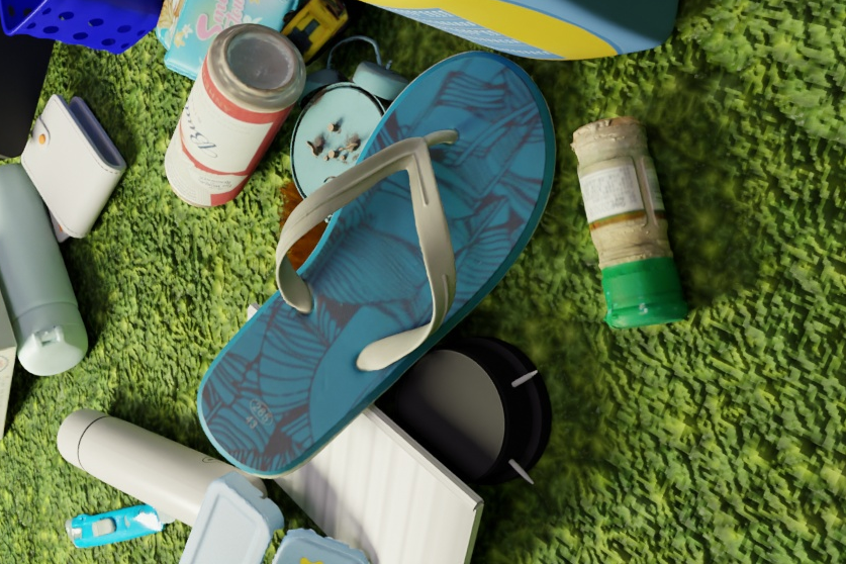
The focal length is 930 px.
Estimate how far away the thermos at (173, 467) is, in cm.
75.6
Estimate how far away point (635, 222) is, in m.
0.474
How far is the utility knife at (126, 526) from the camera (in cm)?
81.4
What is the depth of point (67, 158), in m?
0.864
